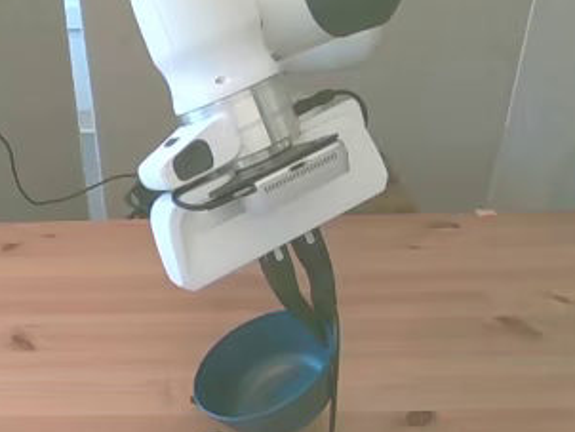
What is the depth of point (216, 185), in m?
0.559
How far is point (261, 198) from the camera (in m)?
0.583
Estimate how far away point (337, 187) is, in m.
0.603
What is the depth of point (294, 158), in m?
0.591
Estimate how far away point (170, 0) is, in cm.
52.7
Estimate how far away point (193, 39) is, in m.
0.531
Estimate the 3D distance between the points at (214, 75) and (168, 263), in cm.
14.5
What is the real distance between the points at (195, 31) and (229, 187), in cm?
11.7
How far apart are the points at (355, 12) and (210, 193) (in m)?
0.168
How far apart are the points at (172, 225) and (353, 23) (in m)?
0.203
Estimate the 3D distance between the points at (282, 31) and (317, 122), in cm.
7.6
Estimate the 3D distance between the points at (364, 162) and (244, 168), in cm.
10.5
